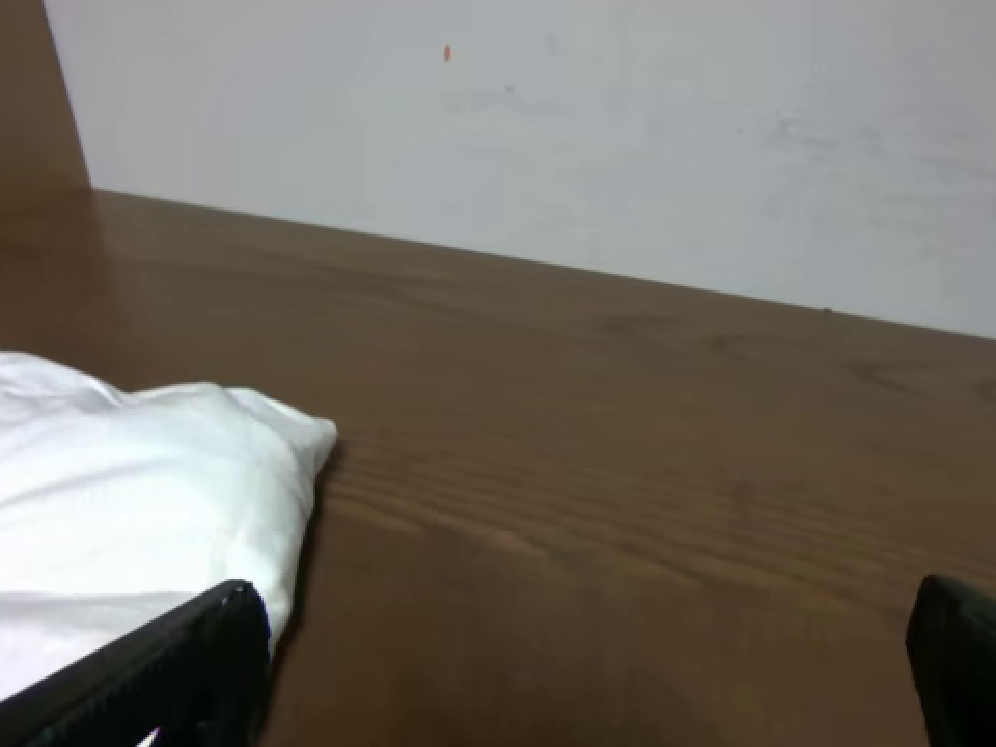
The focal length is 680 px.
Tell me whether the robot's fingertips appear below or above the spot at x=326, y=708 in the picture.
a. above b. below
a

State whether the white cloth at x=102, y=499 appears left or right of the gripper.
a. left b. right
a

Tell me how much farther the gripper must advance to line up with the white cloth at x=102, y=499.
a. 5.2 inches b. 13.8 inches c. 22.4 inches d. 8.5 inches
a

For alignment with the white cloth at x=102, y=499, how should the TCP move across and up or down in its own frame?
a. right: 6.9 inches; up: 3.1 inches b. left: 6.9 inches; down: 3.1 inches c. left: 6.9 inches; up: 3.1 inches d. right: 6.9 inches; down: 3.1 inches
b

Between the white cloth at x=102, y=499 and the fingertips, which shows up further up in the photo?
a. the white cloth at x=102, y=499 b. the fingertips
a

